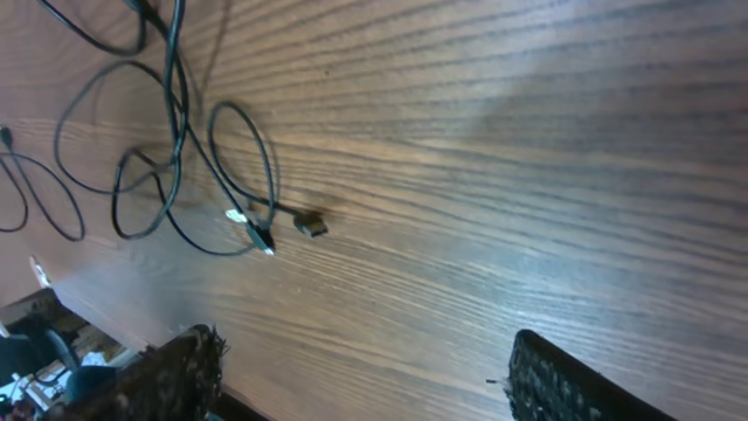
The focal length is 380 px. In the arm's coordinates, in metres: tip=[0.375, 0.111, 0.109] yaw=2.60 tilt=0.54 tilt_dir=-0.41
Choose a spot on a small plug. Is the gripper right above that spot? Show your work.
Small plug: at (261, 235)
Where the gripper would land: (496, 182)
Error right in the picture ≈ -0.167 m
Error up in the picture ≈ -0.084 m
Picture right, in the arm's axes = (cos(yaw), sin(yaw)) = (cos(2.60), sin(2.60)) = (-0.857, 0.516)
Picture up, in the arm's axes = (-sin(yaw), cos(yaw)) = (-0.516, -0.857)
Move = error right × picture right + error up × picture up = -0.167 × (-0.857, 0.516) + (-0.084) × (-0.516, -0.857) = (0.186, -0.014) m
Target = tip + move = (0.375, 0.111) + (0.186, -0.014) = (0.561, 0.097) m
Distance to move = √(0.186² + (-0.014)²) = 0.187 m
Lined up (within 0.02 m)? 0.187 ≥ 0.02, so no
